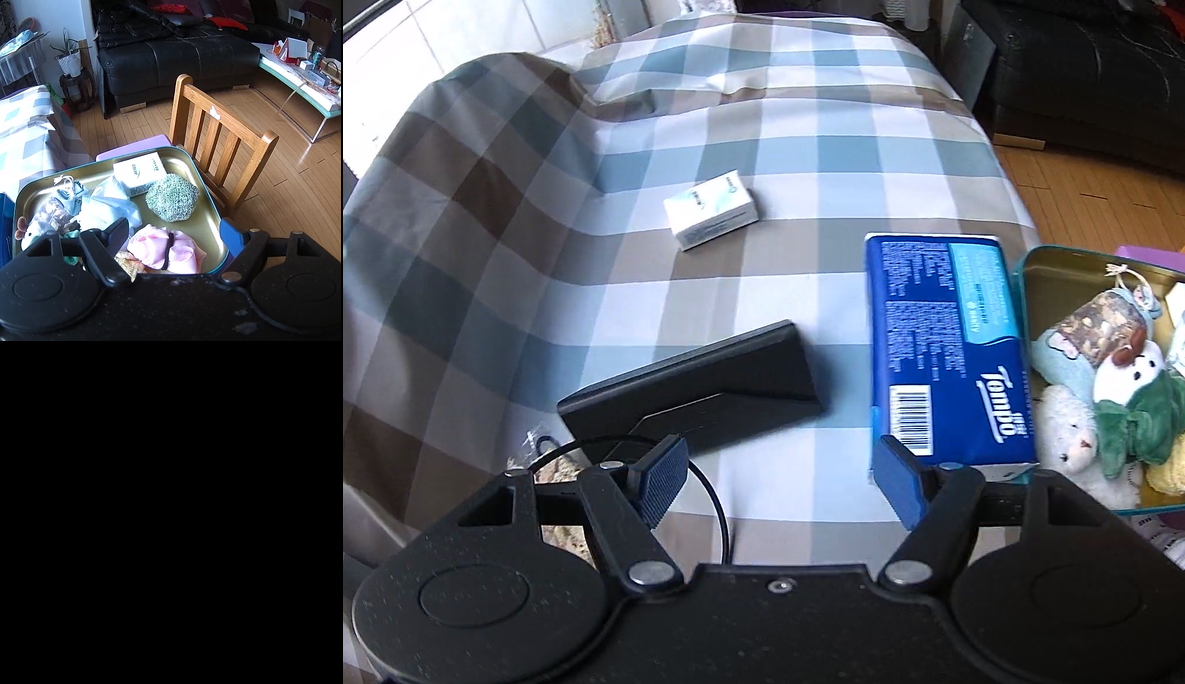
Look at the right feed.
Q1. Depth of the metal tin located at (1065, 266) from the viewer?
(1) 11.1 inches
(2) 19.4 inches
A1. (1) 11.1 inches

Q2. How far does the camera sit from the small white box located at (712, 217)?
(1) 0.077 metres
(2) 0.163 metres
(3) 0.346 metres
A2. (3) 0.346 metres

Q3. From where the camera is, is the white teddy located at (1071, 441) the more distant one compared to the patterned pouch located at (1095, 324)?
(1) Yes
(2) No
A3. (2) No

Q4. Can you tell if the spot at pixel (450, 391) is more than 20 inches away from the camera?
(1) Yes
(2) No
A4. (2) No

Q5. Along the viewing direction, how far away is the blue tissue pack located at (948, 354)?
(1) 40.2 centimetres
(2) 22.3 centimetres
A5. (2) 22.3 centimetres

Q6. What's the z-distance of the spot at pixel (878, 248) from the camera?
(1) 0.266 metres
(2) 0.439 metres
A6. (1) 0.266 metres

